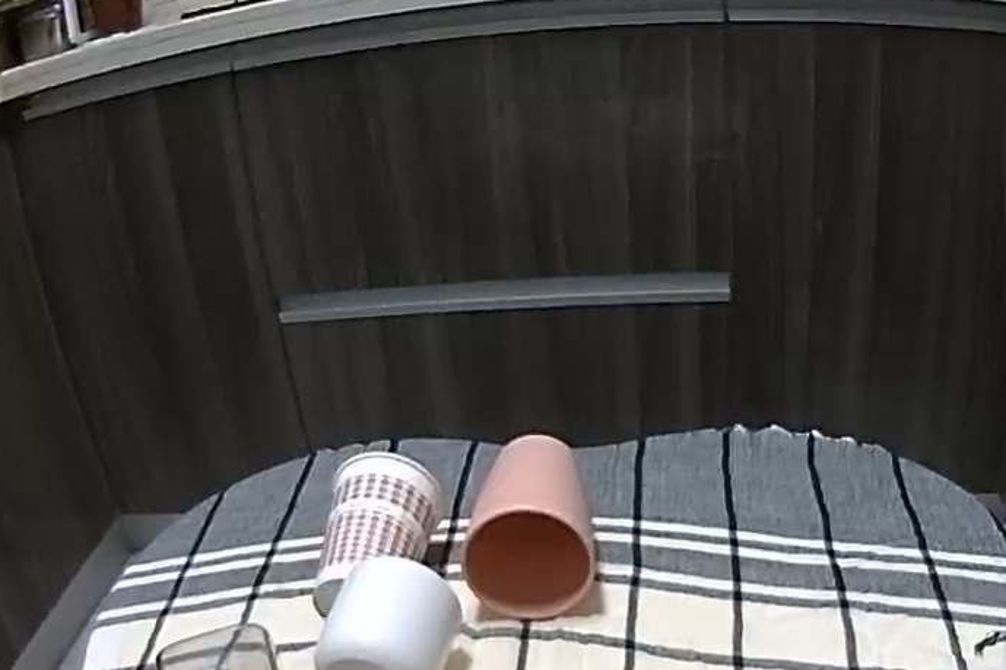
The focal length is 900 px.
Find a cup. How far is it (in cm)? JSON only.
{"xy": [392, 628], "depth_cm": 43.0}
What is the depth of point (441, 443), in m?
0.696
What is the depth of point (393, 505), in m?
0.523
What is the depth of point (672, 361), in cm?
117.8
